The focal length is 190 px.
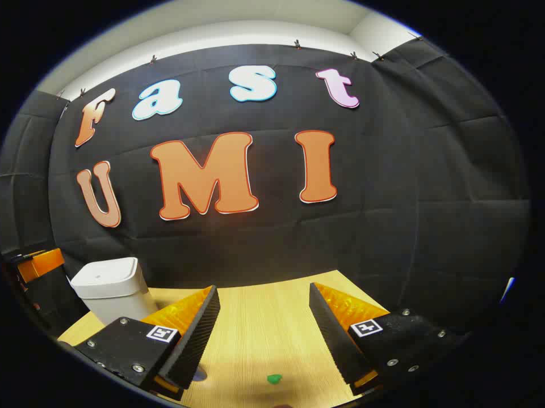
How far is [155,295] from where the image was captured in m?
0.515

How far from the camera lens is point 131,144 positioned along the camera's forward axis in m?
0.467

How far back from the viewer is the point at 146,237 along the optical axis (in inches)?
20.73

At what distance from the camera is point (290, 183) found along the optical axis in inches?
24.50

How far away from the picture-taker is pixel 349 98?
64.8 cm

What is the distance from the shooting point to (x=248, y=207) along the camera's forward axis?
0.593 meters

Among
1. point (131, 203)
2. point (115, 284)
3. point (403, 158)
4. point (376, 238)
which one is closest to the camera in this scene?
point (115, 284)

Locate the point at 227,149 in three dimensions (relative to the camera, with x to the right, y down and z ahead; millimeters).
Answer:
(-143, -200, 550)

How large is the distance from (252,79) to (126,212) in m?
0.741

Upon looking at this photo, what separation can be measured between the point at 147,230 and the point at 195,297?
0.567 m

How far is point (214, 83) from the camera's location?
0.508 metres

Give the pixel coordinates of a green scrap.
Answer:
(274,378)

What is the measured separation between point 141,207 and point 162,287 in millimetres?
383

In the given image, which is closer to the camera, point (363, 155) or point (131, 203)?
point (131, 203)

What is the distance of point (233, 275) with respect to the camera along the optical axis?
2.048 feet

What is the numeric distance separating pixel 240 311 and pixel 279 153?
0.602 m

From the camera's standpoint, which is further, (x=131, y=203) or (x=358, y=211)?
(x=358, y=211)

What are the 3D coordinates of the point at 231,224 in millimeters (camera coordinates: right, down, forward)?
(-137, 79, 591)
